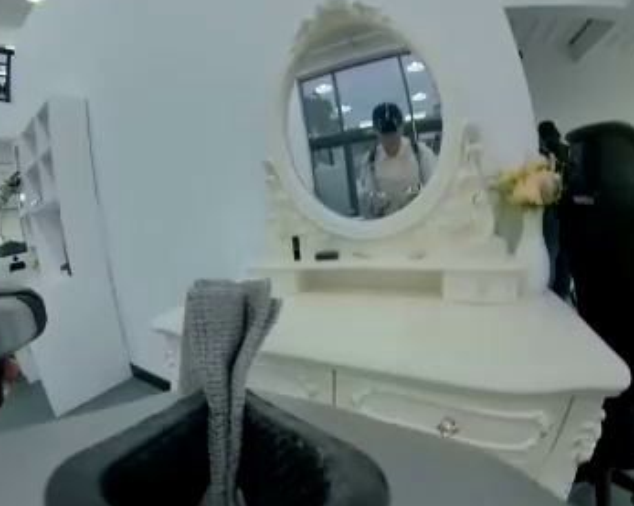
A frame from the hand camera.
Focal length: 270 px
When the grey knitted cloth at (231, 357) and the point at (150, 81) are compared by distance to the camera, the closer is the grey knitted cloth at (231, 357).
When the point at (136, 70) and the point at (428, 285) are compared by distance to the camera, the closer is the point at (428, 285).
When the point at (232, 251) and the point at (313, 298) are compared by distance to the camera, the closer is the point at (313, 298).
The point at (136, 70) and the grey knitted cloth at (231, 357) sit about 1524mm from each other.
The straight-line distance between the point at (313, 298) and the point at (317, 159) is 431mm.
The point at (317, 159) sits 859mm from the camera.
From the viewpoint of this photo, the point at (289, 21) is 755mm away.
